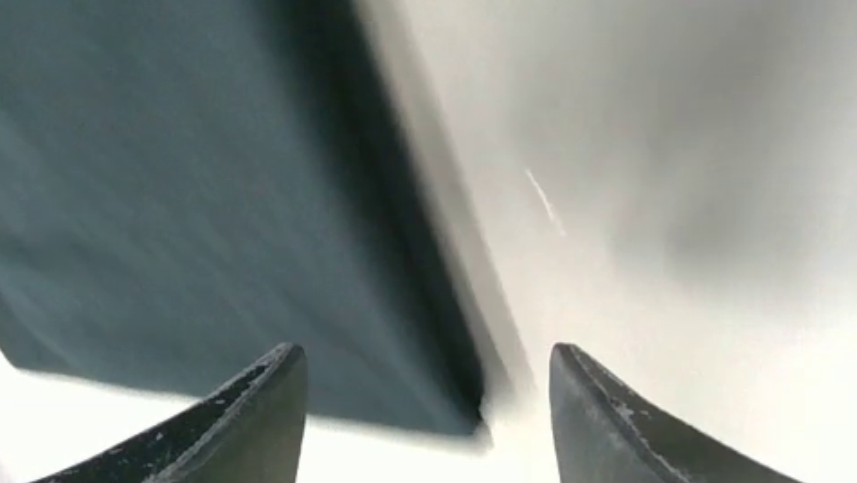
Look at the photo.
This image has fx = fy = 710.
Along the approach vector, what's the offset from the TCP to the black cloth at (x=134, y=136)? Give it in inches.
Something like 3.1 in.
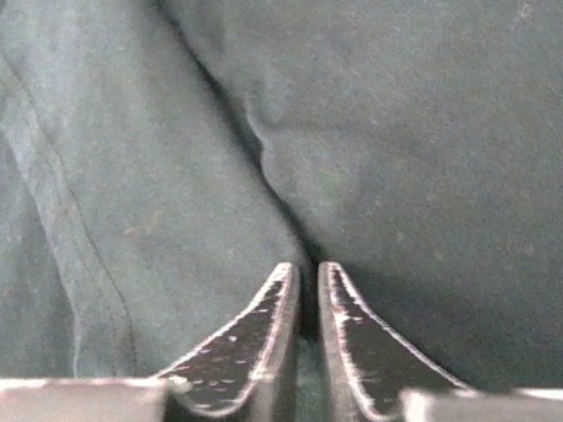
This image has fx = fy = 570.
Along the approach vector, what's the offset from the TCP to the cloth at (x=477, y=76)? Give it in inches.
Something like 1.0 in.
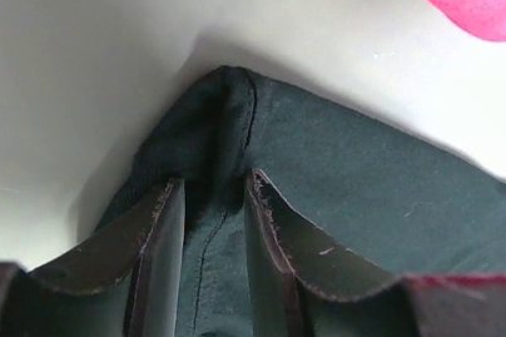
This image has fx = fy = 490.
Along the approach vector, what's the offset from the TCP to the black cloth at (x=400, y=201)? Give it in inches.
Something like 1.2 in.
